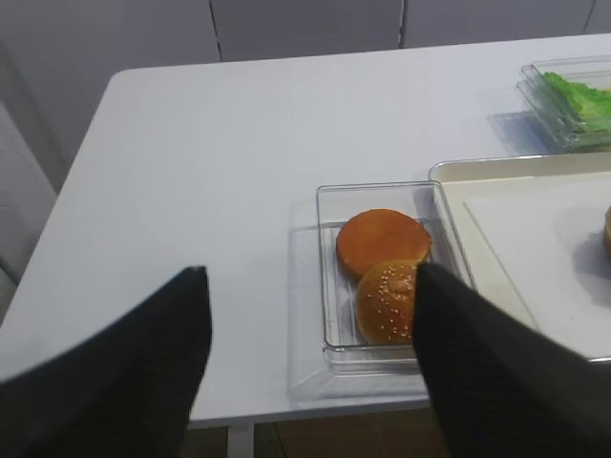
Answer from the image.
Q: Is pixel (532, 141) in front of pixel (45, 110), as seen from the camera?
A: yes
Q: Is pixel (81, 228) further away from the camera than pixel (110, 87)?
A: no
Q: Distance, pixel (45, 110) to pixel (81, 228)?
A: 0.627 m
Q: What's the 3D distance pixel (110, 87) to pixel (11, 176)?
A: 0.302 m
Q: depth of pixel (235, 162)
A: 0.624 m
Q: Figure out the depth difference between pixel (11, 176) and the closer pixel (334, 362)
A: 0.538 m
